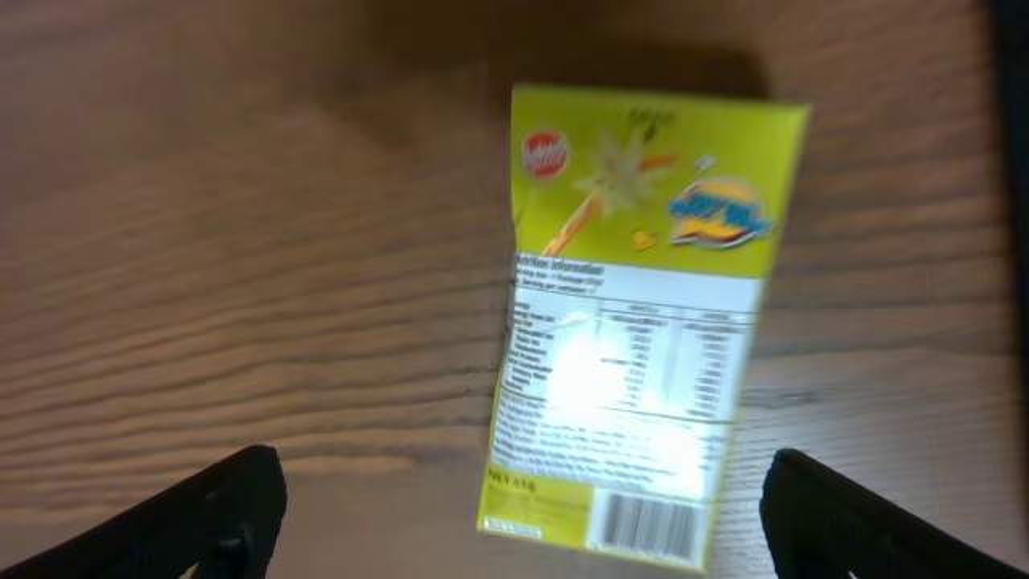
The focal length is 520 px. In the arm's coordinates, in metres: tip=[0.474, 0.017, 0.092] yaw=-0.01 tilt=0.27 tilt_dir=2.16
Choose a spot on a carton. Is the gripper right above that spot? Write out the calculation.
Carton: pixel (634, 322)
Spot straight below the gripper: (548, 352)
Error right in the image ≈ 0.025 m
Error up in the image ≈ 0.010 m
Image right, in the arm's axes = (cos(yaw), sin(yaw)) = (cos(-0.01), sin(-0.01)) = (1.000, -0.010)
Image up, in the arm's axes = (-sin(yaw), cos(yaw)) = (0.010, 1.000)
Move = error right × image right + error up × image up = 0.025 × (1.000, -0.010) + 0.010 × (0.010, 1.000) = (0.025, 0.010) m
Goal = tip + move = (0.474, 0.017) + (0.025, 0.010) = (0.499, 0.027) m
Distance to move = √(0.025² + 0.010²) = 0.027 m
Lined up (within 0.02 m)? 0.027 ≥ 0.02, so no
